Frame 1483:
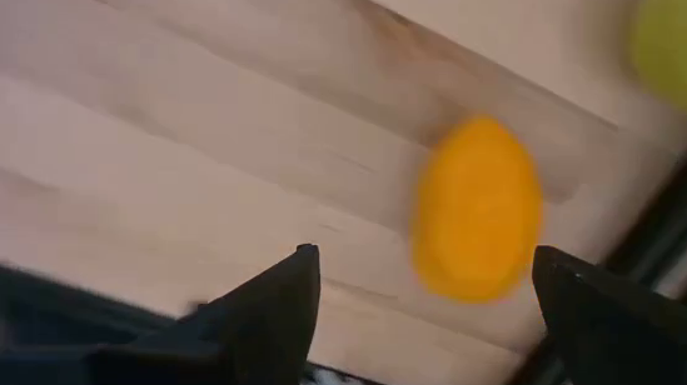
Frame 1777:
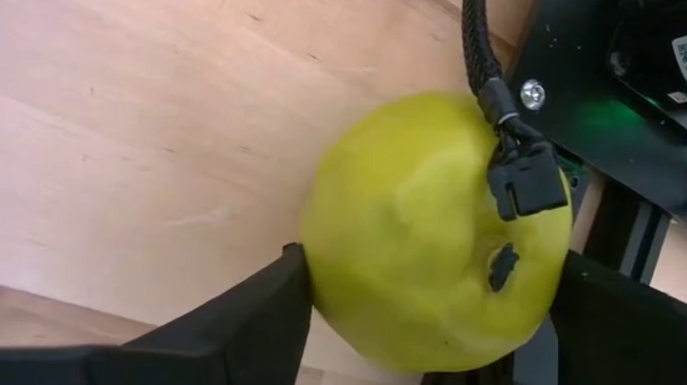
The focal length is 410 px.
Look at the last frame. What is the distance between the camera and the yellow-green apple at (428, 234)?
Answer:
76 millimetres.
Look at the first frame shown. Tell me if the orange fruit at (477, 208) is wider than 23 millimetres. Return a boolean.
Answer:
True
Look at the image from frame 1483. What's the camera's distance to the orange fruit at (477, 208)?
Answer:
I'd say 156 millimetres.
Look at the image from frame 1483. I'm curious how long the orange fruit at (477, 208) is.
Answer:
Roughly 75 millimetres at its longest.
